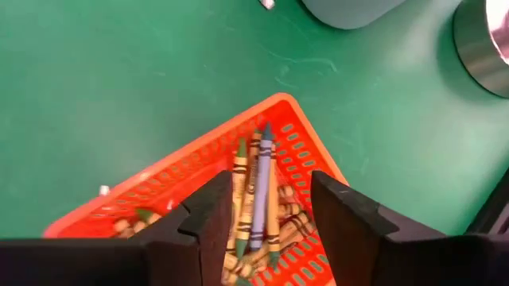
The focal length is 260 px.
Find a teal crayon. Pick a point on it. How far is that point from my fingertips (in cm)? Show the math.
Where the fingertips would meet: at (277, 185), depth ≈ 10.9 cm
Teal crayon: at (267, 136), depth ≈ 18.0 cm
Ahead = object depth − fingertip depth = 18.0 − 10.9 = 7.1 cm
Right of the fingertips ≈ 0.0 cm
Down from the fingertips ≈ -2.2 cm
Distance = √(ahead² + right² + down²) = √(7.1² + 0.0² + (-2.2)²) = 7.4 cm
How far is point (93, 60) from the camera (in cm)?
19.7
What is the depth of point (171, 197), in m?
0.19
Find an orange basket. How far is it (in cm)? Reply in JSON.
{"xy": [157, 187], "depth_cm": 16.5}
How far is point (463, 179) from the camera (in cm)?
24.3
